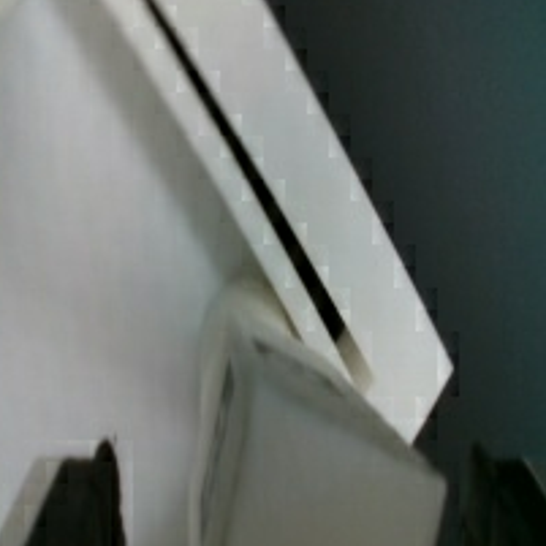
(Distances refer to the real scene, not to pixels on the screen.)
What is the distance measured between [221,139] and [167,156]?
30 mm

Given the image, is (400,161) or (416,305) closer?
(416,305)

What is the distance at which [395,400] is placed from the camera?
0.479 ft

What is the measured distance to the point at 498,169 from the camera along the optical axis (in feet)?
0.556

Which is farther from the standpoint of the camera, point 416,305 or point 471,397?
point 471,397

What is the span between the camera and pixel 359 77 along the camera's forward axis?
155mm

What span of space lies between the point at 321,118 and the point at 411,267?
6.4 centimetres

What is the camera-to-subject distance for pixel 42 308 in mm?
147

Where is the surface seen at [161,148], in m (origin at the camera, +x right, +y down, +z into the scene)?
(-0.038, -0.024, 0.145)

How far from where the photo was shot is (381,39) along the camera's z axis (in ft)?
0.505

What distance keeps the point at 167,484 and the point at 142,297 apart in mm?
43

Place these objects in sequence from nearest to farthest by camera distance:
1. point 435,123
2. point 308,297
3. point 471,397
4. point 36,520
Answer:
point 36,520 → point 308,297 → point 435,123 → point 471,397

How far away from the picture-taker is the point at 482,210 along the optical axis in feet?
0.560

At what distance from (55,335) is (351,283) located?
0.335 ft

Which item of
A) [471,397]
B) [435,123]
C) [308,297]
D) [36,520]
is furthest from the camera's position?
[471,397]

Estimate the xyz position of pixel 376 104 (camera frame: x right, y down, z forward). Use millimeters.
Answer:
(38, -35, 157)

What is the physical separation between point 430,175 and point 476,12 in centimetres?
3.7

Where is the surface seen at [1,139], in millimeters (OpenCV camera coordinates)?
(-87, -24, 137)

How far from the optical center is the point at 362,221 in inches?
5.27

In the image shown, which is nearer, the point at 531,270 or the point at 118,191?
the point at 118,191

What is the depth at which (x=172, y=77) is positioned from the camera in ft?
0.396

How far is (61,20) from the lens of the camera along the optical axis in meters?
0.134

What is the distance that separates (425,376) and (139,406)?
102 mm
